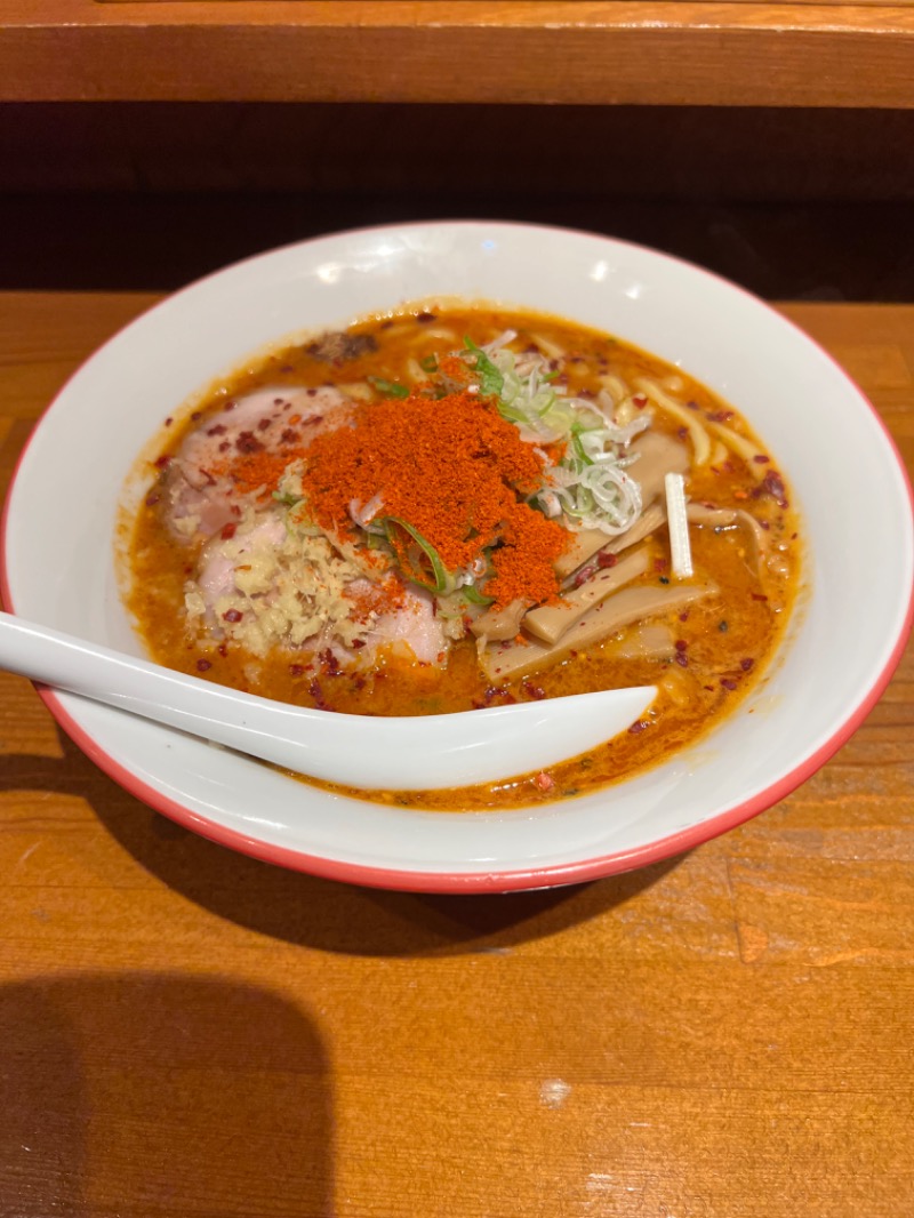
Q: Please compare the shredded white scallion and pixel [542, 967] and say which is nearer to the camera.
A: pixel [542, 967]
Q: Which is closer to the camera if you compare the red chili powder mound and pixel [397, 343]?
A: red chili powder mound
Q: What's the distance to pixel [602, 8] from the camera position (cm)? Leave out the unit.
A: 23.1
Q: please estimate depth for pixel [274, 764]
In cm, please. Leave out the unit.
A: 19.0
